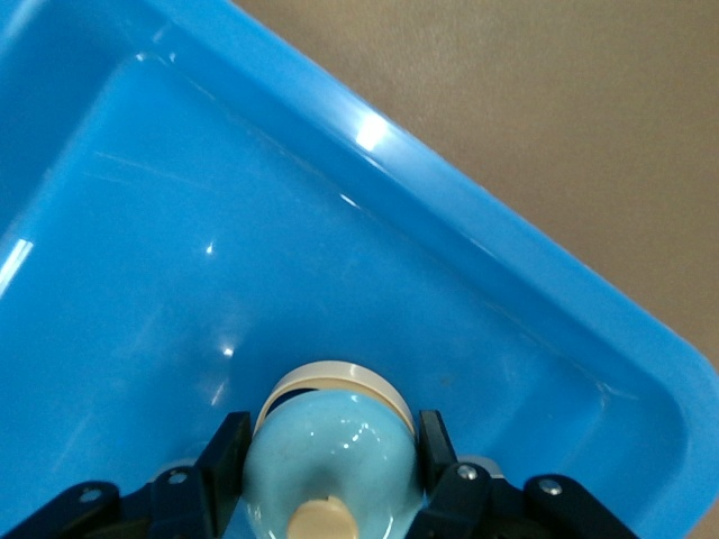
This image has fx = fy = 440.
The bell at (333, 450) is at a depth of 0.12 m.
Compared with the spot at pixel (661, 326), the spot at pixel (357, 44) is farther from the lens by 0.03 m.
The distance between the lens and the spot at pixel (48, 119) is 0.15 m.
The spot at pixel (357, 192) has a depth from the camera of 0.16 m.
